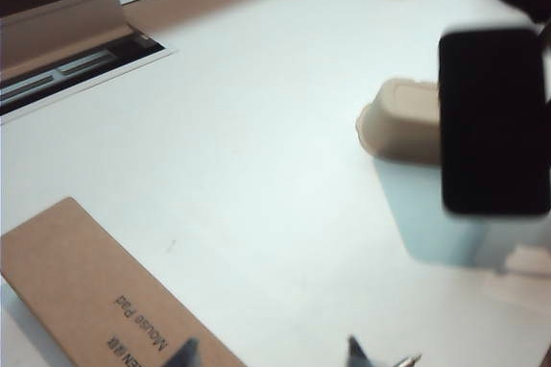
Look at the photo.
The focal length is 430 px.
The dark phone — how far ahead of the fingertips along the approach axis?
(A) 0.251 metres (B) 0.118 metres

(A) 0.251 metres

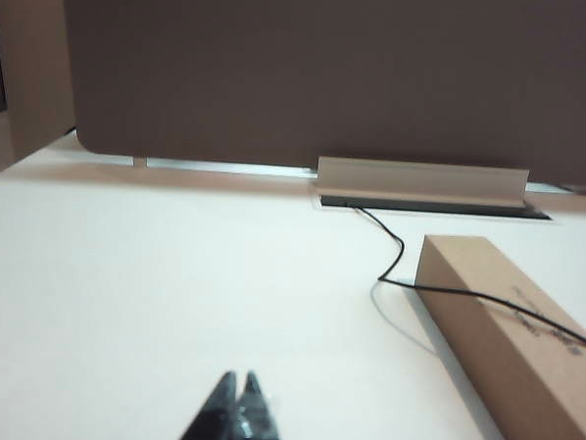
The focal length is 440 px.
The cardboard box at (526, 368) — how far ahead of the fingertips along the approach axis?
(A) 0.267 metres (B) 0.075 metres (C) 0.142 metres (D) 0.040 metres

(C) 0.142 metres

